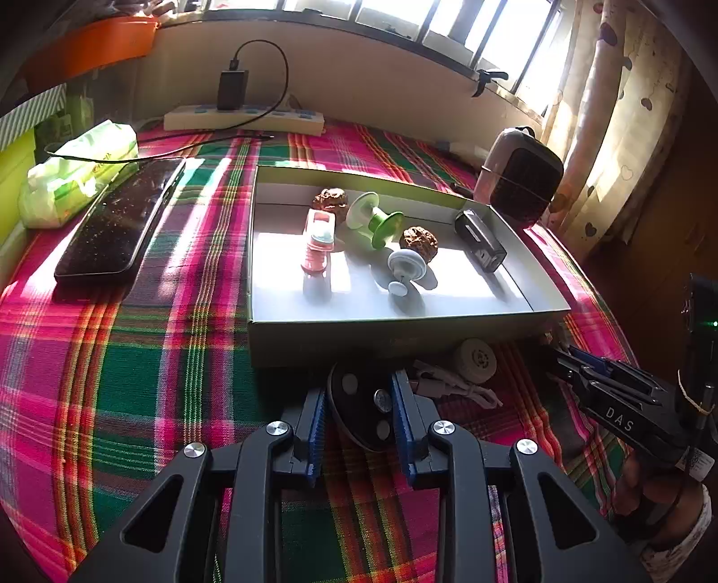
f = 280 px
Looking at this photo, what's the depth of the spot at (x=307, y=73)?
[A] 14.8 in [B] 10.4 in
A

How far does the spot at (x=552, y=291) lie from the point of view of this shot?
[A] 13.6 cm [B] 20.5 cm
B

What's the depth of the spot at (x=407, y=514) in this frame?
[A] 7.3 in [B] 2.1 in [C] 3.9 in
C

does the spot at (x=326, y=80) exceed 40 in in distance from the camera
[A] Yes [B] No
B

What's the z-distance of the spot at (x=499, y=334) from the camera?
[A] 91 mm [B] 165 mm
B

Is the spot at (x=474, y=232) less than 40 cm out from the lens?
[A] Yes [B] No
A

